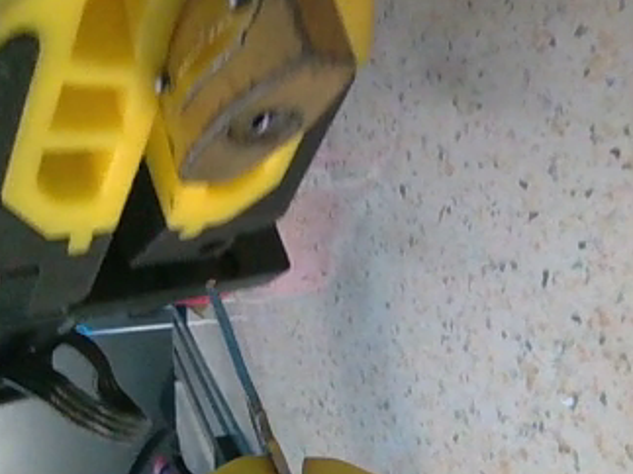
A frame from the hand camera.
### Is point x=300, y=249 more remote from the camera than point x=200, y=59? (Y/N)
Y.

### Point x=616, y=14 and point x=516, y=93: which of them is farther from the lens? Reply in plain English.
Of the pair point x=616, y=14 and point x=516, y=93, the one farther out is point x=516, y=93.

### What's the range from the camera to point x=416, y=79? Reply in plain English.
The distance from the camera to point x=416, y=79 is 225 millimetres.

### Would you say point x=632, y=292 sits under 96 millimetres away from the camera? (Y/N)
N.

